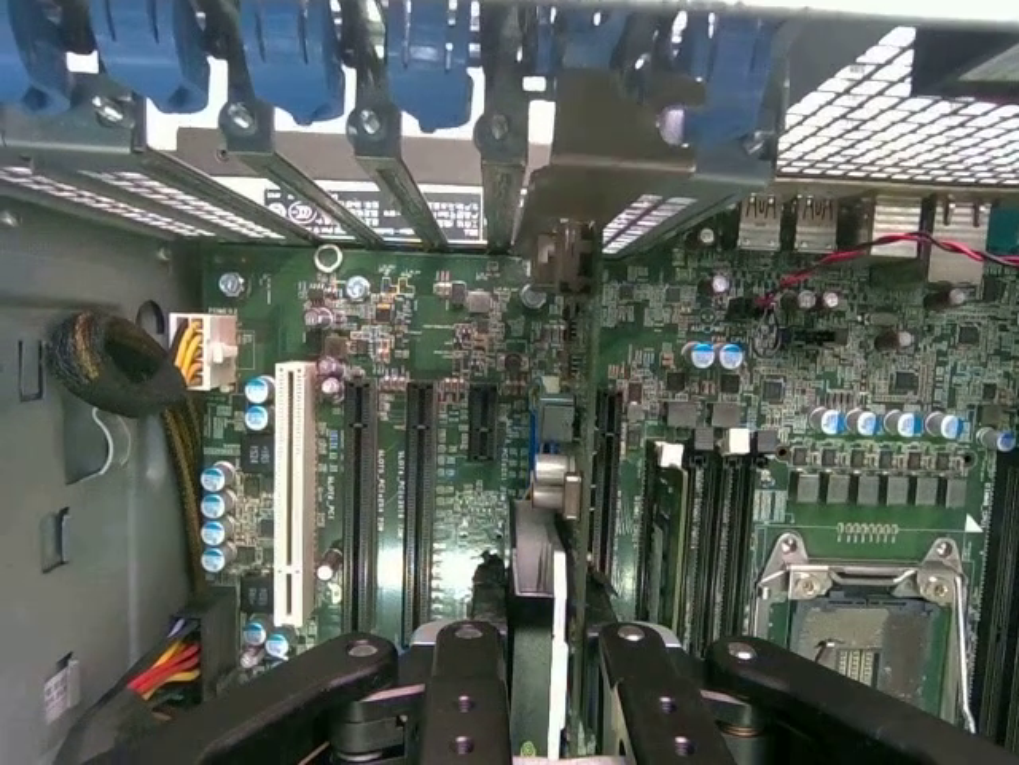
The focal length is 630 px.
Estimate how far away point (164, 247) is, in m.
0.198
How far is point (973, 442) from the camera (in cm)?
21.9
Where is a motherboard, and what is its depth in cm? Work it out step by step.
Pixel: (784, 442)
Edges: (205, 426), (994, 483)
Size in the image = sqrt((994 - 205)^2 + (483 - 426)^2) = 791 px
Physical size: about 27.8 cm
Distance from the camera = focal length * physical size / size in the image = 630 * 27.8 / 791 = 22.1 cm
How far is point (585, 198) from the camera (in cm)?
12.5
